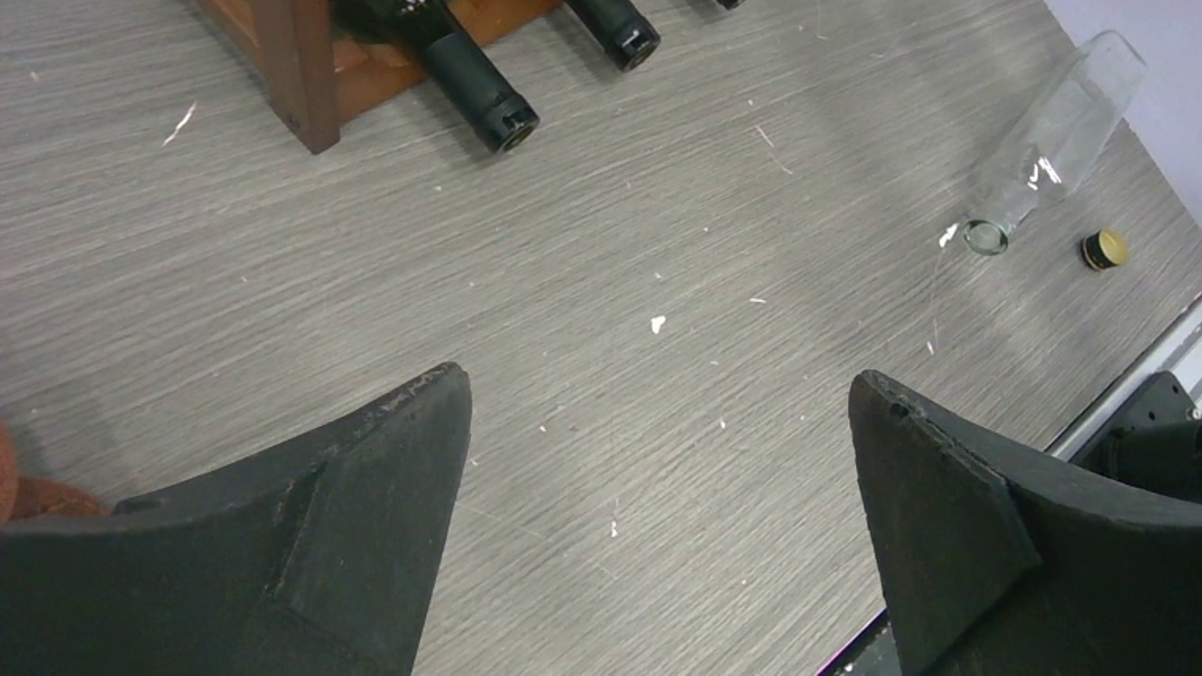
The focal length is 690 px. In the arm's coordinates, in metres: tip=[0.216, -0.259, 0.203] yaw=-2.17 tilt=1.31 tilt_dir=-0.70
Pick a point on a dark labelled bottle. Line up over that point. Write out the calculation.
Dark labelled bottle: pixel (626, 35)
Where the gripper would land: (507, 496)
Error right in the image ≈ 0.031 m
Error up in the image ≈ 0.237 m
Image right, in the arm's axes = (cos(yaw), sin(yaw)) = (cos(-2.17), sin(-2.17)) = (-0.564, -0.826)
Image up, in the arm's axes = (-sin(yaw), cos(yaw)) = (0.826, -0.564)
Move = error right × image right + error up × image up = 0.031 × (-0.564, -0.826) + 0.237 × (0.826, -0.564) = (0.178, -0.159) m
Goal = tip + move = (0.216, -0.259) + (0.178, -0.159) = (0.394, -0.418) m
Length of the move = √(0.178² + (-0.159)²) = 0.239 m
Lined up before moving (within 0.02 m)? 0.239 ≥ 0.02, so no
